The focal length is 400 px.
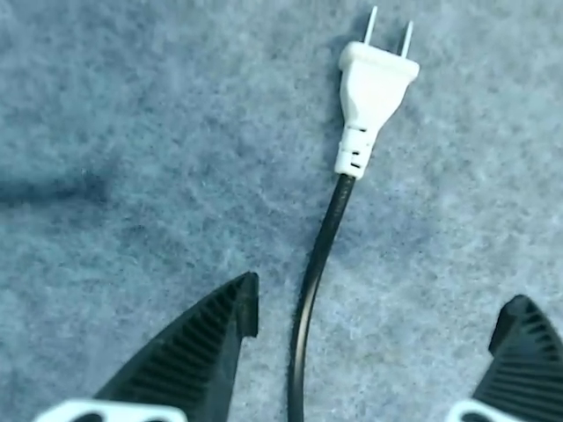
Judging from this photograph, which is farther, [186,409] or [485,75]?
[485,75]

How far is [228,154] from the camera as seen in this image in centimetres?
12.5

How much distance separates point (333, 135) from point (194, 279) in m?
0.064

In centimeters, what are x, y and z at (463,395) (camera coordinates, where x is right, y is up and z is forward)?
(5.9, -6.4, 13.8)

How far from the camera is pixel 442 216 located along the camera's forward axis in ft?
0.440

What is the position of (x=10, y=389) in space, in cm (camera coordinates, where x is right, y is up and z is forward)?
(-8.4, -5.3, 11.7)

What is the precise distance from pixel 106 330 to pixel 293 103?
3.58 inches

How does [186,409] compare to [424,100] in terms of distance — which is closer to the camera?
[186,409]

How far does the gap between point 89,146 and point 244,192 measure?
4.8 cm

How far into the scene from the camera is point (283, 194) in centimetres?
12.7

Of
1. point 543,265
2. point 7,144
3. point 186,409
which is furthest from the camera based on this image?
point 543,265

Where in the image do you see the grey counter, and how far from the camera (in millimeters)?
(133,115), 120 millimeters

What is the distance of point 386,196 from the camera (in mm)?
132

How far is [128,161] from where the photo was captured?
0.396 feet

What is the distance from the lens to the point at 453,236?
0.135 m

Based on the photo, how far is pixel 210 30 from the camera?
12.3 centimetres

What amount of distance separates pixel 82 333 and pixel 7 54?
0.085 metres

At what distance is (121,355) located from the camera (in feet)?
0.401
